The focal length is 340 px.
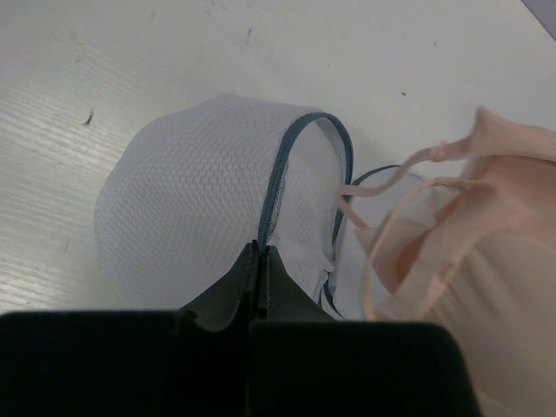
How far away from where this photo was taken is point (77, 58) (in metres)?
0.23

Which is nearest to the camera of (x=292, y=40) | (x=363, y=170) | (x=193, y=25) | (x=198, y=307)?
(x=198, y=307)

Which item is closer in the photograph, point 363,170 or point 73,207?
point 73,207

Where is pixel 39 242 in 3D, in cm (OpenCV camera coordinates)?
(-15.9, 2.1, 22.5)

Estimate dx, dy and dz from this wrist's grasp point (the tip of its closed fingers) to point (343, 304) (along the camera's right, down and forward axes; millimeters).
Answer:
(51, 46, 81)

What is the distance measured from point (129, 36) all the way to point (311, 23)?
160 mm

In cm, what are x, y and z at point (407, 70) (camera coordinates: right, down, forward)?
(14.1, -15.1, 36.4)

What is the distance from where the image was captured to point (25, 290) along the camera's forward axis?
0.22 metres

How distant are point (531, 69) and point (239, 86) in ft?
1.41

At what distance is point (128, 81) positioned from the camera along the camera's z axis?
24.6 cm

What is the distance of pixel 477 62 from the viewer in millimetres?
413

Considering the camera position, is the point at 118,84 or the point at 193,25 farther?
the point at 193,25

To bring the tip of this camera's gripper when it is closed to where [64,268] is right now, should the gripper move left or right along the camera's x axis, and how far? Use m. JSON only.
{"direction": "left", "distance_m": 0.140}

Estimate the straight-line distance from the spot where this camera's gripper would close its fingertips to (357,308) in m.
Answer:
0.12

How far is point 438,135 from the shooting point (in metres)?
0.39

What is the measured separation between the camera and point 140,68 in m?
0.25

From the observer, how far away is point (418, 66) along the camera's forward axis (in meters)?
0.37

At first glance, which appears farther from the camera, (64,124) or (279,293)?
(64,124)

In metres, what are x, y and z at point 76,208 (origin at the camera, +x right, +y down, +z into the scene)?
(-0.138, -0.001, 0.234)

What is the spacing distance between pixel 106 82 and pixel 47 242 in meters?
0.12

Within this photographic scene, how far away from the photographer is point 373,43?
342 mm

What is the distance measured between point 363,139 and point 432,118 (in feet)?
0.34

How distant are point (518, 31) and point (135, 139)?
19.87 inches

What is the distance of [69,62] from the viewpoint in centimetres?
23.0

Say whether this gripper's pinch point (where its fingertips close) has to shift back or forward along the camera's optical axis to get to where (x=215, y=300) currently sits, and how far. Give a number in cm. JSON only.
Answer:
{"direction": "back", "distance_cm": 6.3}

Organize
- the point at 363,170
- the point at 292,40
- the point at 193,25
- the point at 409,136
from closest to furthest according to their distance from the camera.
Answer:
the point at 193,25 → the point at 292,40 → the point at 363,170 → the point at 409,136

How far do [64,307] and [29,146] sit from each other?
0.11m
